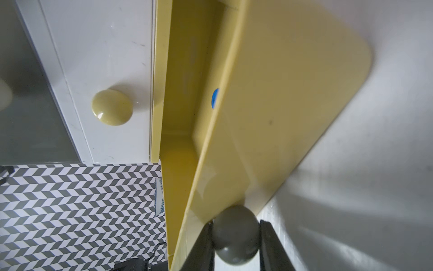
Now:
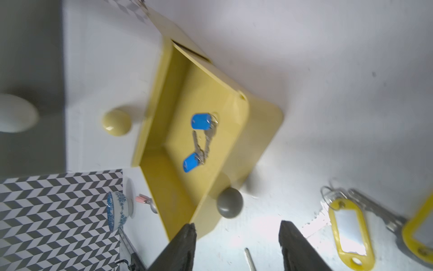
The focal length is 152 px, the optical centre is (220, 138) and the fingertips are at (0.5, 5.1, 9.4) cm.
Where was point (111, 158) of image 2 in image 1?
[122, 151]
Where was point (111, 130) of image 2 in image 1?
[102, 118]
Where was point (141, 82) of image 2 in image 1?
[136, 47]
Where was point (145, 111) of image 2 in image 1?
[151, 93]
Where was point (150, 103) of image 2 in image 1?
[155, 80]
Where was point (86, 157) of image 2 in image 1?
[95, 149]
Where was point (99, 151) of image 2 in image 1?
[105, 142]
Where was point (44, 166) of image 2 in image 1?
[47, 155]
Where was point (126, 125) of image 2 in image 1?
[123, 112]
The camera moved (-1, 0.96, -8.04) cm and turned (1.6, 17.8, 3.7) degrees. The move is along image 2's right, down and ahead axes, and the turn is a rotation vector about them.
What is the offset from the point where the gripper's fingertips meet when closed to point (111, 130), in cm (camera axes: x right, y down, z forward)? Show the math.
In image 1: (102, 118)
Lens distortion: small
With the camera's turn undone = (102, 118) rotated by (-1.6, -17.8, -3.7) degrees = (-3, 128)
Parallax in x = -3 - 111 = -114 px
Pixels from centre = -3 - 220 = -223 px
Depth = (focal length * move right - pixels from centre * move ahead) / parallax = (152 * (-1) - (-223) * (-8.04)) / (-114) = (-152 - 1792.92) / (-114) = -1944.92 / (-114) = 17.1 cm
Right of the camera = (x - centre x) * depth / focal length = (111 - 220) * 17.1 / 152 = -12.3 cm
Down from the camera = (y - centre y) * depth / focal length = (130 - 138) * 17.1 / 152 = -0.9 cm
Offset = (right, down, depth) - fingertips = (-12.3, -0.9, 17.1) - (0.5, 5.1, 9.4) = (-12.8, -6.0, 7.7) cm
Between the fingers? no
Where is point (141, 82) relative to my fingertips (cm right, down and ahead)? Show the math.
In image 1: (136, 47)
Lens distortion: small
With the camera's turn undone = (136, 47) rotated by (-1.6, -17.8, -3.7) degrees = (53, 37)
Parallax in x = 53 - 141 = -88 px
Pixels from centre = 53 - 220 = -167 px
Depth = (focal length * move right - pixels from centre * move ahead) / parallax = (152 * (-1) - (-167) * (-8.04)) / (-88) = (-152 - 1342.68) / (-88) = -1494.68 / (-88) = 17.0 cm
Right of the camera ~ -8.9 cm
Down from the camera ~ -5.8 cm
Offset = (right, down, depth) - fingertips = (-8.9, -5.8, 17.0) - (0.5, 5.1, 9.4) = (-9.4, -10.9, 7.6) cm
Between the fingers? no
